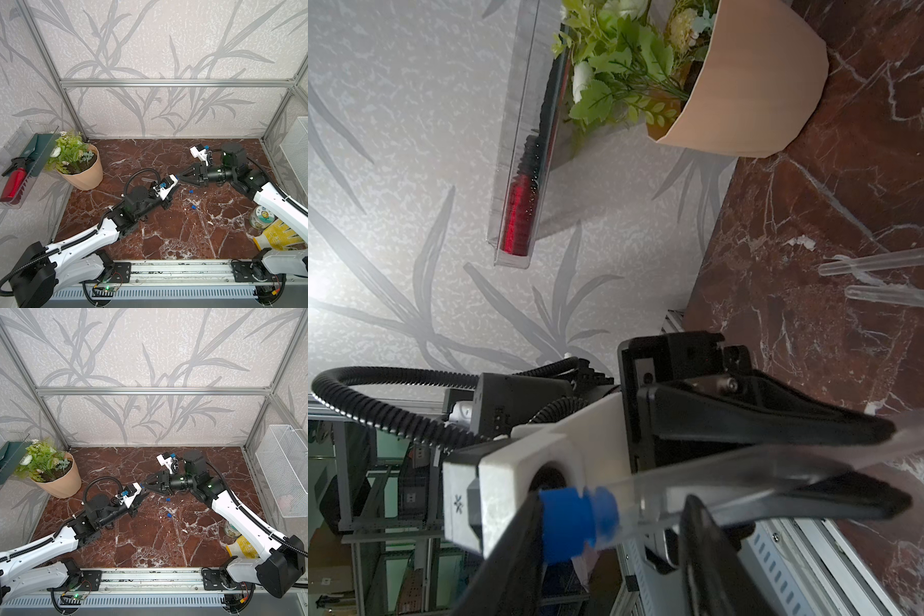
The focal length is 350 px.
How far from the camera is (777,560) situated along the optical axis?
1.414 ft

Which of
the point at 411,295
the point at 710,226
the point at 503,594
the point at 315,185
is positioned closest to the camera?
the point at 503,594

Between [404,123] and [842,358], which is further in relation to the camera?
[404,123]

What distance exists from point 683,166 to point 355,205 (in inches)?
22.73

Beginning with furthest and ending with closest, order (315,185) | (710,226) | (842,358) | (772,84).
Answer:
(710,226) > (315,185) > (772,84) > (842,358)

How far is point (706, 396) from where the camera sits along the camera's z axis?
5.61 inches

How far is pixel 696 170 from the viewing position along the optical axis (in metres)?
0.678

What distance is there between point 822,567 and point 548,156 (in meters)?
0.588

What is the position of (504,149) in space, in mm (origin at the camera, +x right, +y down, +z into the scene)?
(-184, -243, 568)

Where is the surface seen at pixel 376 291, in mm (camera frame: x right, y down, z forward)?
(-441, -28, 631)

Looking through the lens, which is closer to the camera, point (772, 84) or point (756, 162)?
point (772, 84)

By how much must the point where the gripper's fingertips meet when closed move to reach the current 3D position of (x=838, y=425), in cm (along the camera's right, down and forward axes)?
(7.1, -1.7, 1.5)

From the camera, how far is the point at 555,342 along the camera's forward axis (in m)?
0.765

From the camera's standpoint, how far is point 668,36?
1.501 feet

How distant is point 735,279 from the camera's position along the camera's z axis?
58.2 centimetres

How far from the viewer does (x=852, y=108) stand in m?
0.414

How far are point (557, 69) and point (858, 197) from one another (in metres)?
0.411

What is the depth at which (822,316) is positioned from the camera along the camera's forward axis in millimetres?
419

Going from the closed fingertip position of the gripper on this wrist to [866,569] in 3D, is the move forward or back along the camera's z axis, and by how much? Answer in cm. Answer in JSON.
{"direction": "forward", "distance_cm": 24.3}

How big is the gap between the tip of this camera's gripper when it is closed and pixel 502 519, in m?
0.033

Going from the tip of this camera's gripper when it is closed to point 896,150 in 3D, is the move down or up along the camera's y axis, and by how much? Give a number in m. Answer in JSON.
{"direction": "up", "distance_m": 0.202}

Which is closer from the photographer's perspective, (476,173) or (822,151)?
(822,151)

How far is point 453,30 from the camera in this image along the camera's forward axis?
0.509 meters

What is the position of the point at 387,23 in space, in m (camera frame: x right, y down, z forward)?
(-0.324, -0.378, 0.489)

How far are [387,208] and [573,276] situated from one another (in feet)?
1.117

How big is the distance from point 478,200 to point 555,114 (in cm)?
20.8

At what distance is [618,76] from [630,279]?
0.361 meters
